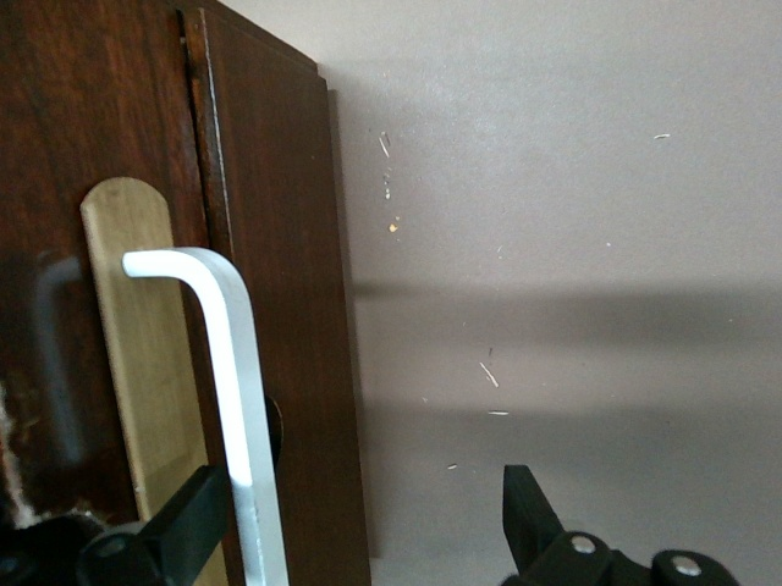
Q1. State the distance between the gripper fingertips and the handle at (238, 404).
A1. 5.5cm

